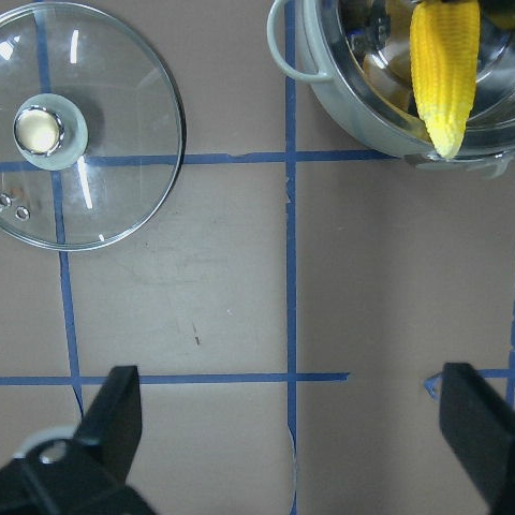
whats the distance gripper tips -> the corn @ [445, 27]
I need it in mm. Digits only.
277

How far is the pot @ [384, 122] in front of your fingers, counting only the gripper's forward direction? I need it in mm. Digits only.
230

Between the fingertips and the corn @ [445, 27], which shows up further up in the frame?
the corn @ [445, 27]

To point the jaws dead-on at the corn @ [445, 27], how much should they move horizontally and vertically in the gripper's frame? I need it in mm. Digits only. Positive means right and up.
(+109, +150)

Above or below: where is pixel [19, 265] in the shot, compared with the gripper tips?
above

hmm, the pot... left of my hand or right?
right

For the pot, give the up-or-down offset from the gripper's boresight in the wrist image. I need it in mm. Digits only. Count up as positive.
+90

